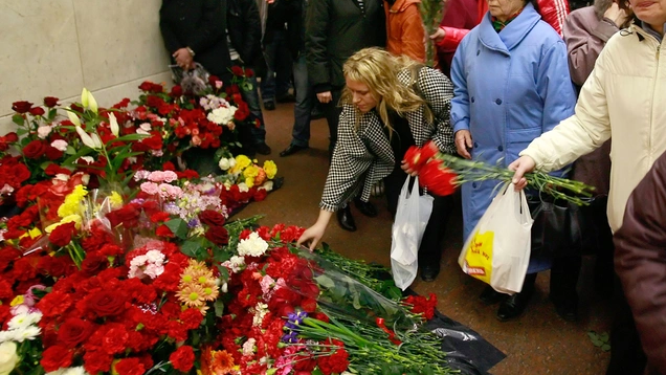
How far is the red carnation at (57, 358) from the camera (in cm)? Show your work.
Opposite edges: (41, 358), (73, 358)
Real size ≈ 8.8 cm
Size in pixels = 73 − 41 = 32 px
Focal length ≈ 530 px
Distance from the camera = focal length × real size ÷ size in pixels = 530 × 8.8 ÷ 32 = 145.8 cm
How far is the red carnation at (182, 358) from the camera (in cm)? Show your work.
Opposite edges: (183, 345), (183, 372)
Real size ≈ 8.3 cm
Size in pixels = 372 − 345 = 27 px
Distance from the camera = focal length × real size ÷ size in pixels = 530 × 8.3 ÷ 27 = 162.9 cm
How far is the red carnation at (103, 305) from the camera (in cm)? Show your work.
Opposite edges: (86, 304), (126, 302)
Real size ≈ 12.0 cm
Size in pixels = √((126 − 86)² + (304 − 302)²) = 40 px
Distance from the camera = focal length × real size ÷ size in pixels = 530 × 12.0 ÷ 40 = 159.0 cm
